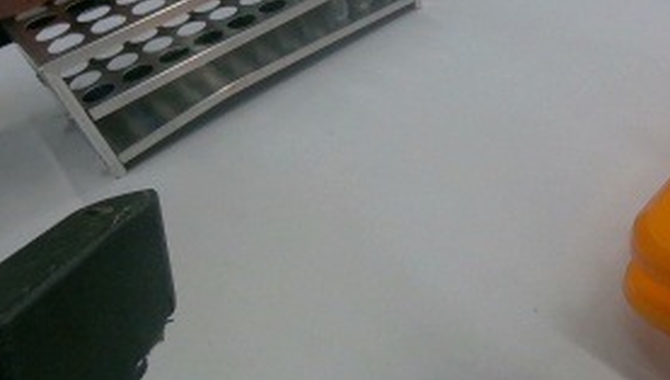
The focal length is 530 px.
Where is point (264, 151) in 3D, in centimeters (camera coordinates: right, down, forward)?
(-3.8, -2.2, 30.3)

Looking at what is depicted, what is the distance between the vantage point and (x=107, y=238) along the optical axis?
75mm

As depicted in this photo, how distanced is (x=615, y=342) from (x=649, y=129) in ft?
0.398

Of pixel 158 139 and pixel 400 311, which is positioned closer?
pixel 400 311

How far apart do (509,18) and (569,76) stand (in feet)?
0.278

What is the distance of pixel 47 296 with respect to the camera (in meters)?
0.065

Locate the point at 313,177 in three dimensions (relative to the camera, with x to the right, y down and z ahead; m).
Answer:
(-0.010, -0.006, 0.276)

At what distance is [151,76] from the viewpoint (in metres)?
0.305

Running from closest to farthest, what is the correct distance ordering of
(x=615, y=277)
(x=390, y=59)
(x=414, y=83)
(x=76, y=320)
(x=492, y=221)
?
1. (x=76, y=320)
2. (x=615, y=277)
3. (x=492, y=221)
4. (x=414, y=83)
5. (x=390, y=59)

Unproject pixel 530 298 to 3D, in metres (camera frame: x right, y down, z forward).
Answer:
(0.074, 0.041, 0.190)

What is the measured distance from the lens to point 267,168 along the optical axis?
0.955ft

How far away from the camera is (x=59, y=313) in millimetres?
66

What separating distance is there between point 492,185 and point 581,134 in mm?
56

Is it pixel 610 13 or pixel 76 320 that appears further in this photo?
pixel 610 13

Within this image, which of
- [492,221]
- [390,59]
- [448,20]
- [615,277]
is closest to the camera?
[615,277]

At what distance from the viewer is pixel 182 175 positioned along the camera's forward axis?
0.305 meters

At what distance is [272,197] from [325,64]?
0.422 feet

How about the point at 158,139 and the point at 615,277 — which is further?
the point at 158,139

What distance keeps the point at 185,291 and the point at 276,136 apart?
10.9cm

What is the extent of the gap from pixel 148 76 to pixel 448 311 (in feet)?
0.698

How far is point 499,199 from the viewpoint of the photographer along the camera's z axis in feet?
0.759

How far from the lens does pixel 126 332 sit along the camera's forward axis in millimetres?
78

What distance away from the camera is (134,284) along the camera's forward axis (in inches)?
3.15
